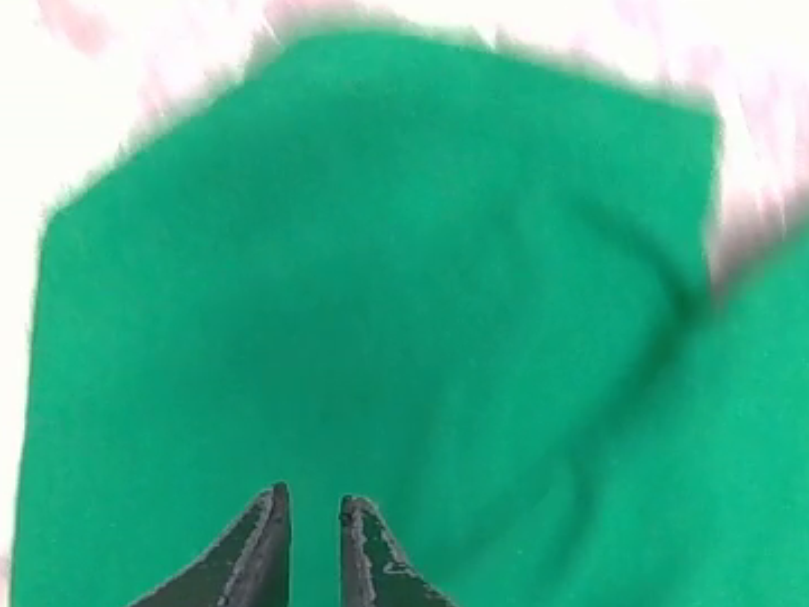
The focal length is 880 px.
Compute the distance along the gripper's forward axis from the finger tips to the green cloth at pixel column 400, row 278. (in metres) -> roughly 0.086 metres
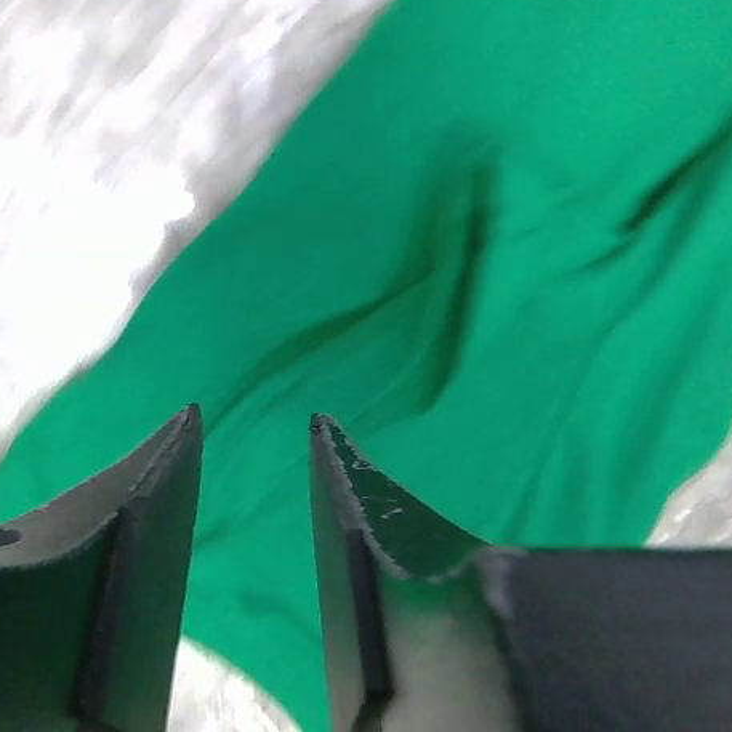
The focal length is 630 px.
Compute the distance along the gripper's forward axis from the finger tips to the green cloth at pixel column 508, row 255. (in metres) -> roughly 0.089 metres
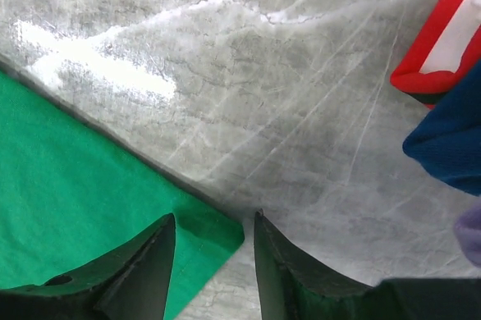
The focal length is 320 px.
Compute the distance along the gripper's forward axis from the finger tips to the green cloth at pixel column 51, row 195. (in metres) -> roughly 0.019 metres
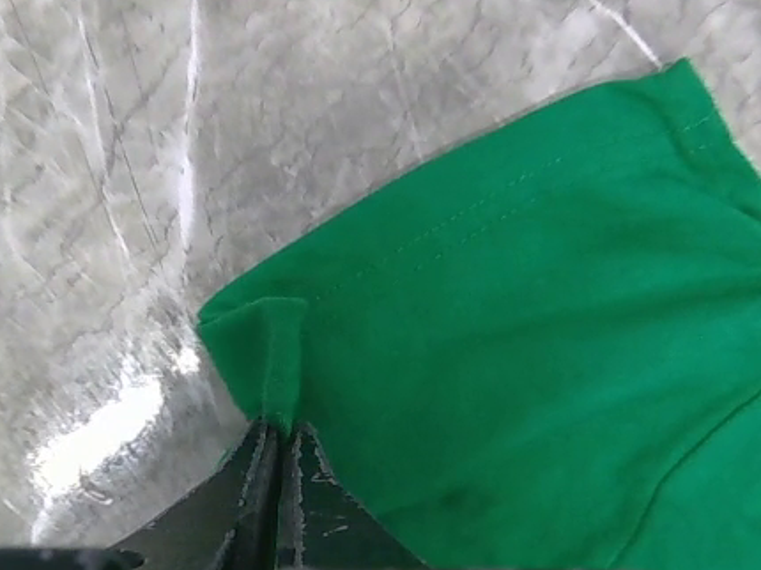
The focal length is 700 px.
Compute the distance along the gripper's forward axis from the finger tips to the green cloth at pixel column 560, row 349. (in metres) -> roughly 0.029 metres
